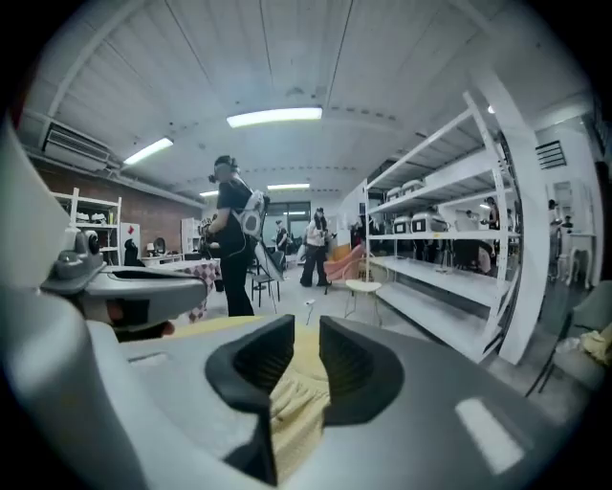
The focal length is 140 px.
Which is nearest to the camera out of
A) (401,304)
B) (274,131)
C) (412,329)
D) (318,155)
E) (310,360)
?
(310,360)

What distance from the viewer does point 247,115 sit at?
129.1 centimetres

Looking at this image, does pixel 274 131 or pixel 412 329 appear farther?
pixel 274 131

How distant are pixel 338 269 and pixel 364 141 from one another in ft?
8.366

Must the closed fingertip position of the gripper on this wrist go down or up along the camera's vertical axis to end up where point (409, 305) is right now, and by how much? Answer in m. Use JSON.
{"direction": "down", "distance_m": 0.713}

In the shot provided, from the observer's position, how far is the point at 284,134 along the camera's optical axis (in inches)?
86.88

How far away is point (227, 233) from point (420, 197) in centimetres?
188.2

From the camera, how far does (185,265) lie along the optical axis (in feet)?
4.006

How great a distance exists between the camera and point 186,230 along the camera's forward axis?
3.878 metres

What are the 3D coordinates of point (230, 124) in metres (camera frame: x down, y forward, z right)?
(-1.529, 1.392, -0.981)

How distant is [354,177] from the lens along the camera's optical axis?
404.0 centimetres

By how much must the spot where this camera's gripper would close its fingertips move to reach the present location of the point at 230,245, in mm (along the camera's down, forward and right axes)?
(-45, 939, -593)

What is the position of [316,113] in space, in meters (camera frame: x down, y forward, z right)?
(-1.591, 1.387, 0.112)

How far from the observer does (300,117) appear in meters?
1.443

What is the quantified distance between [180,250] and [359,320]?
5.153m

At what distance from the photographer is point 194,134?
172.9 cm

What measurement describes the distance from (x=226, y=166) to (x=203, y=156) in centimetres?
246.0

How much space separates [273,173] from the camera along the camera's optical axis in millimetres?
3753

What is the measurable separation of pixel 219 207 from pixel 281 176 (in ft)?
11.264

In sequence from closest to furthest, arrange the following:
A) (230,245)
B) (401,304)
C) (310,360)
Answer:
(310,360), (230,245), (401,304)

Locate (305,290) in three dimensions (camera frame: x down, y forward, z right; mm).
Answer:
(953, 2891, -46)

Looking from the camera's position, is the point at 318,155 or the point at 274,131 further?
the point at 318,155

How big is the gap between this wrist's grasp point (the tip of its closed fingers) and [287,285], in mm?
3288

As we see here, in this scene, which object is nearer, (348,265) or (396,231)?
(396,231)

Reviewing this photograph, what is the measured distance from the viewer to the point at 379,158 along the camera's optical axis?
9.152 feet

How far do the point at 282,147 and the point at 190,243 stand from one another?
405.7 centimetres

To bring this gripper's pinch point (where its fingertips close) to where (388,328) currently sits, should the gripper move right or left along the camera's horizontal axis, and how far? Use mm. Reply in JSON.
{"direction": "right", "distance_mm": 951}
